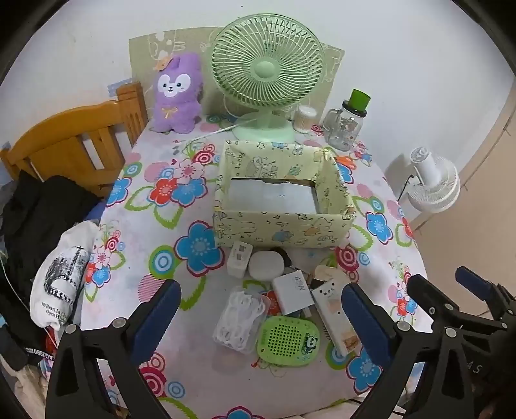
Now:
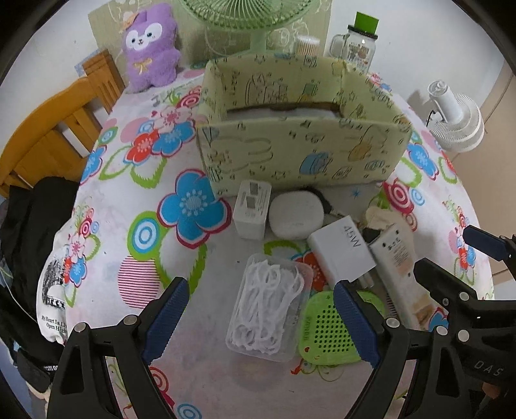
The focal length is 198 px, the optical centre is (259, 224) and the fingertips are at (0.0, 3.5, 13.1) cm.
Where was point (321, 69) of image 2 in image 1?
[305, 156]
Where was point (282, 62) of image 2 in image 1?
[277, 149]
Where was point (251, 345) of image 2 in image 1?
[228, 341]
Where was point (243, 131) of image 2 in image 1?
[240, 217]
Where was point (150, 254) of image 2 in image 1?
[166, 275]
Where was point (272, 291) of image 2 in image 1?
[244, 310]
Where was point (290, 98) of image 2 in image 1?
[279, 175]
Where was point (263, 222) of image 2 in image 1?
[244, 268]
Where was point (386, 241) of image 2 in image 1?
[323, 289]
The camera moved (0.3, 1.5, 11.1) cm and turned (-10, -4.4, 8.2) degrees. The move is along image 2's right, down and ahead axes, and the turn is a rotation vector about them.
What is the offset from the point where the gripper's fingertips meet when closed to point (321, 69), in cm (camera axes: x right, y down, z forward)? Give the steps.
Same point in image 1: (305, 156)
Lens distortion: too large to triangulate
Estimated depth: about 19.5 cm
Right of the camera: about 8.3 cm
Down from the camera: about -20.9 cm
From the fingertips = (right, down, depth) - fingertips = (8.3, -20.9, 19.5) - (0.0, 3.5, 13.1) = (8.3, -24.4, 6.4) cm
Between the fingers? no
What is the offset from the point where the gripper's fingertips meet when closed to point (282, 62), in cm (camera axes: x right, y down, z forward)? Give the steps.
Same point in image 1: (277, 149)
Lens distortion: too large to triangulate
Estimated depth: about 18.6 cm
Right of the camera: about 2.9 cm
Down from the camera: about -20.5 cm
From the fingertips = (right, down, depth) - fingertips = (2.9, -20.5, 18.6) - (0.0, 3.5, 13.1) = (2.9, -24.0, 5.5) cm
Between the fingers? no
